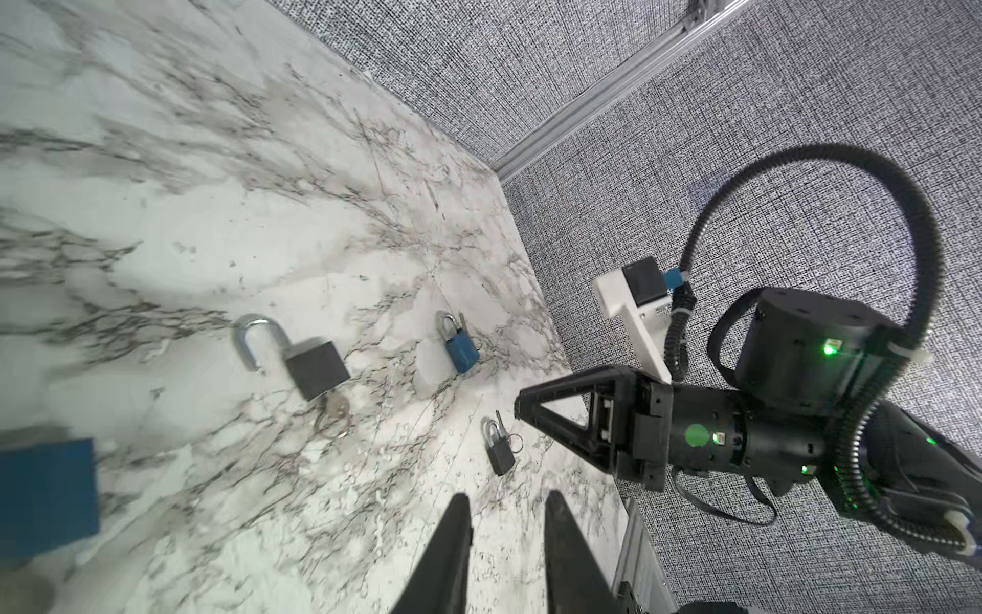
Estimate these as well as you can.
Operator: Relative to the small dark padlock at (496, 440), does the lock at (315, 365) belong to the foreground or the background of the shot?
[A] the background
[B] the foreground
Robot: B
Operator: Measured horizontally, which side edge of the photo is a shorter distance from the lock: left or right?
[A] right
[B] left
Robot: B
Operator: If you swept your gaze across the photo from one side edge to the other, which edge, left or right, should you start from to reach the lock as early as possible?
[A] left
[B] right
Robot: A
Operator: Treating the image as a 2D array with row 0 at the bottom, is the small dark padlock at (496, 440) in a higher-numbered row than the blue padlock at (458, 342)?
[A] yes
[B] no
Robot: B
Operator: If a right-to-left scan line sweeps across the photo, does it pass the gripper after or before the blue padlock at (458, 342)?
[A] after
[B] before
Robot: B
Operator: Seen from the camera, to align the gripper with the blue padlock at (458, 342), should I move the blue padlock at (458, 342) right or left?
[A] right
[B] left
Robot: A
